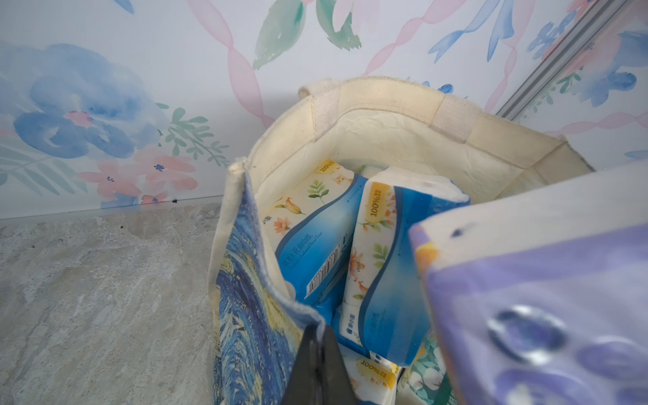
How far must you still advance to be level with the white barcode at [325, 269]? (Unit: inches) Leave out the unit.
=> 2.7
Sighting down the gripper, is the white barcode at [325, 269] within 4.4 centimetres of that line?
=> yes
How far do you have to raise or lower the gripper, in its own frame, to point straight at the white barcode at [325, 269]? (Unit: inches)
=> down 1.0
